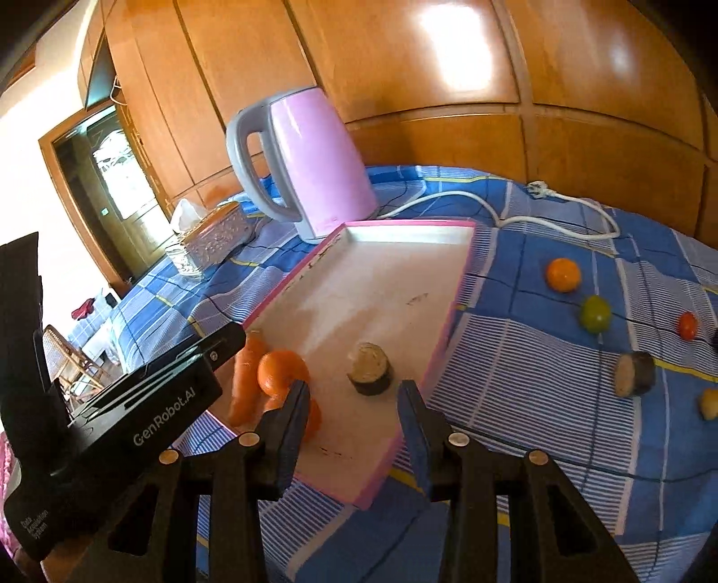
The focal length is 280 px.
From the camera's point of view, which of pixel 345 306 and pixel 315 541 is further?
pixel 345 306

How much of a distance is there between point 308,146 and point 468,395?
35.0cm

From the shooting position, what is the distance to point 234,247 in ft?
1.750

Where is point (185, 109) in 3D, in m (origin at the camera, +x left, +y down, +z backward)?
(0.581, -0.705, -0.630)

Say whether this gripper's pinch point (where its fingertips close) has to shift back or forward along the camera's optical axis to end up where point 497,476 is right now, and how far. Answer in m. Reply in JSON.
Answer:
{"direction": "back", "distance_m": 0.068}

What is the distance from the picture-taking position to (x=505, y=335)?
0.669 feet

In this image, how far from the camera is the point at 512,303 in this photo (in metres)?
0.225

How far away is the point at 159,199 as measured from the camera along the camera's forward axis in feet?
6.707

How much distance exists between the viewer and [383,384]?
19.1 centimetres

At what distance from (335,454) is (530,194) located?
47.0cm

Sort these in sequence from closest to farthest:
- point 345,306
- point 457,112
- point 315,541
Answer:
1. point 315,541
2. point 345,306
3. point 457,112

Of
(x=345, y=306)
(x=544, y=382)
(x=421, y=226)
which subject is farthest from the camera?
(x=421, y=226)

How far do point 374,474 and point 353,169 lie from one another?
379mm

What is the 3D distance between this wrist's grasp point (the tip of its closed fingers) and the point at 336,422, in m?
0.075

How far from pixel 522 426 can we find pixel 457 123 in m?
0.467

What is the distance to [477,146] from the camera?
15.02 inches

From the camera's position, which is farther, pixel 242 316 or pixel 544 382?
pixel 242 316

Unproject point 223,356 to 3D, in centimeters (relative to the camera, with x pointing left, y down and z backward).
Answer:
(7.0, 2.4, -13.8)

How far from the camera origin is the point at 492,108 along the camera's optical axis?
12.52 inches

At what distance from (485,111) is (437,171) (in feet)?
0.497

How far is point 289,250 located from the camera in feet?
1.461

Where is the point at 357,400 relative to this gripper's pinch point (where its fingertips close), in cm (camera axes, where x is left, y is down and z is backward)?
(-0.3, 3.0, -6.9)

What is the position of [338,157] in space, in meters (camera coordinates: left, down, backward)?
(0.020, -0.217, -0.344)

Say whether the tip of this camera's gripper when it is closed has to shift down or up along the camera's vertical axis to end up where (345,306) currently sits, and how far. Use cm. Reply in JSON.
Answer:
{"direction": "up", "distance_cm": 4.2}

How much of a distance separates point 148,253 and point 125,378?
450.1 centimetres

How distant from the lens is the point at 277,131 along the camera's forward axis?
305 millimetres
